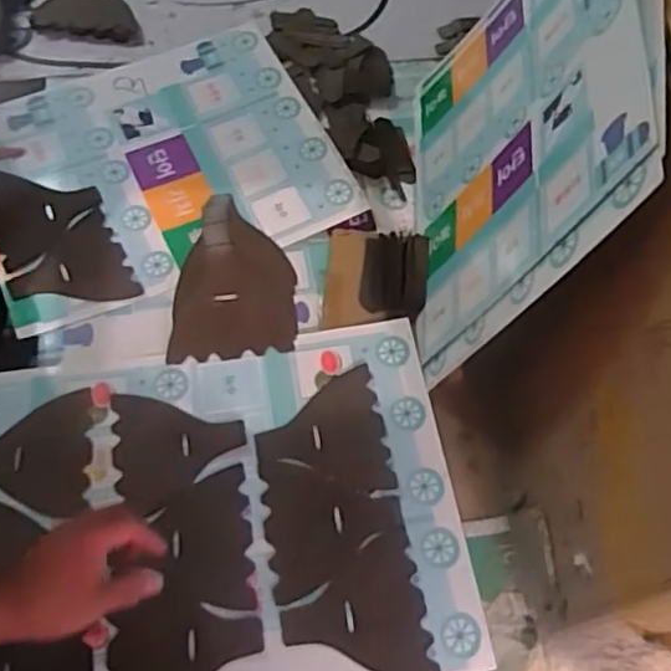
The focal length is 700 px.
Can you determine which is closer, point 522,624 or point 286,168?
point 522,624

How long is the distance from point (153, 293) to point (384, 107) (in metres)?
0.446

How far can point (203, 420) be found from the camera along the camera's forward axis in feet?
2.474

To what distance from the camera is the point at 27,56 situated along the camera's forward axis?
100.9 cm

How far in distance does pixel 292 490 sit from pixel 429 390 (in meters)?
0.185

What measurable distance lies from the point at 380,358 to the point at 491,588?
0.266 m

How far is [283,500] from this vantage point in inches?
28.25

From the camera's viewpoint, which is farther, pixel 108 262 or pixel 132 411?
pixel 108 262

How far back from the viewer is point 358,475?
0.733m

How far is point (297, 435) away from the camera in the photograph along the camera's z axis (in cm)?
75.2

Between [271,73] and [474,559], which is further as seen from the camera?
[271,73]

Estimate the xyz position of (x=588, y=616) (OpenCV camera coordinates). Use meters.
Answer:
(0.208, 0.232, 0.581)

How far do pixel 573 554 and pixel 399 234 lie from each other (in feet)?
1.413

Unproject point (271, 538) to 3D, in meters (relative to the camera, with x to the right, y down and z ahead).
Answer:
(-0.064, 0.202, 0.699)

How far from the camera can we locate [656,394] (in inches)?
20.78

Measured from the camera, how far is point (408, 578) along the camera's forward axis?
2.254ft

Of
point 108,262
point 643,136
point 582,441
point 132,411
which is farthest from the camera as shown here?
point 108,262

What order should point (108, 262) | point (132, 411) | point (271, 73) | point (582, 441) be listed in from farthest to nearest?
point (271, 73) > point (108, 262) > point (132, 411) > point (582, 441)

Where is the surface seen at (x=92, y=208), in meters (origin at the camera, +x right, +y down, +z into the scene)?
(-0.310, -0.163, 0.886)

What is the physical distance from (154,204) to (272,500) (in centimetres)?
41.7

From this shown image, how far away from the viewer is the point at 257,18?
1.091 metres

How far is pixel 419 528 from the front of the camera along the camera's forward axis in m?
0.711

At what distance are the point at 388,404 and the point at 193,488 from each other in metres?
0.225
